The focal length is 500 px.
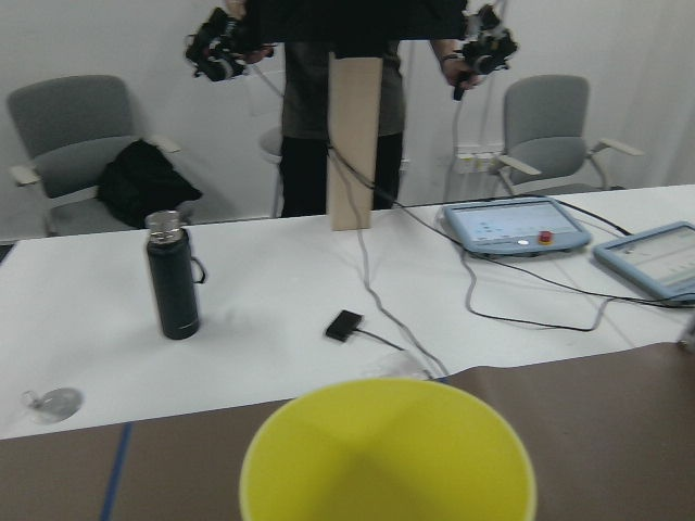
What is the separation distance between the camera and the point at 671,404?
63.4cm

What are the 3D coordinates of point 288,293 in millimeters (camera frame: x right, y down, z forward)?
(-108, 57, 918)

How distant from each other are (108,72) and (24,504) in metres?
2.04

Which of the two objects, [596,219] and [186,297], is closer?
[186,297]

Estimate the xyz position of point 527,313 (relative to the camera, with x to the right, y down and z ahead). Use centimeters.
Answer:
(32.2, 9.1, 90.2)

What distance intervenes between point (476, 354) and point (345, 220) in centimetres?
44.9

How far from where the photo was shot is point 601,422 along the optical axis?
608mm

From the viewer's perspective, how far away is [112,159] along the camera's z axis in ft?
7.11

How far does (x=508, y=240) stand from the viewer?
1050mm

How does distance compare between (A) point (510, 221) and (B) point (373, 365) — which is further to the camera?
(A) point (510, 221)

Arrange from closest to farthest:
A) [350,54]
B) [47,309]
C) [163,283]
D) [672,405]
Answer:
[672,405], [163,283], [47,309], [350,54]

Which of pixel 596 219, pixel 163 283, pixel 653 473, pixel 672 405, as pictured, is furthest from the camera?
pixel 596 219

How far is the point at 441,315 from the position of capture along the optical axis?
0.89 m

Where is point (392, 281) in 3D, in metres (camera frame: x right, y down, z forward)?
(0.086, 0.037, 0.964)

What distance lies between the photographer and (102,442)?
594 mm

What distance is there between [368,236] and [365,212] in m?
0.06

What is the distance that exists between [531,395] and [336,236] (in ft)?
1.83

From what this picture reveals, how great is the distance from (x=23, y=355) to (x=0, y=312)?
0.14 meters

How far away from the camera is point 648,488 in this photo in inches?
21.03

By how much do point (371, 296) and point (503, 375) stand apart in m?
0.29

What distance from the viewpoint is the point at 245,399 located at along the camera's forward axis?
27.65 inches

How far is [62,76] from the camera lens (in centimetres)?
210.3

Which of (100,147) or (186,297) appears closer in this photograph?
(186,297)
